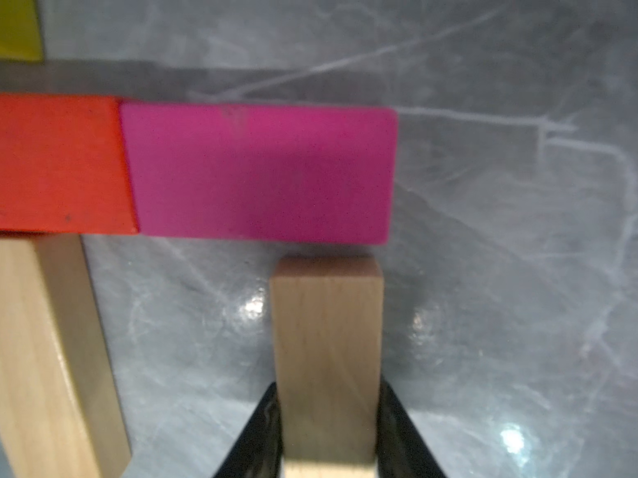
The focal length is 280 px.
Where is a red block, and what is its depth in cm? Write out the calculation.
Pixel: (19, 159)
Edge pixels: (23, 230), (27, 95)
Size in pixels = √((27 - 23)² + (230 - 95)²) = 135 px
True size ≈ 3.0 cm
Depth = focal length · true size / size in pixels = 280 · 3.0 / 135 = 6.2 cm
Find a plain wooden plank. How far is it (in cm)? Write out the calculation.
Pixel: (326, 293)
Edge pixels: (276, 375), (380, 375)
Size in pixels = 380 - 276 = 104 px
True size ≈ 2.8 cm
Depth = focal length · true size / size in pixels = 280 · 2.8 / 104 = 7.5 cm
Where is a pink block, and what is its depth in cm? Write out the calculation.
Pixel: (282, 173)
Edge pixels: (130, 169), (393, 176)
Size in pixels = √((393 - 130)² + (176 - 169)²) = 263 px
True size ≈ 6.0 cm
Depth = focal length · true size / size in pixels = 280 · 6.0 / 263 = 6.4 cm
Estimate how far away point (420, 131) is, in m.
0.072
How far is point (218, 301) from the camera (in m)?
0.088
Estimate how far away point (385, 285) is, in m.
0.084
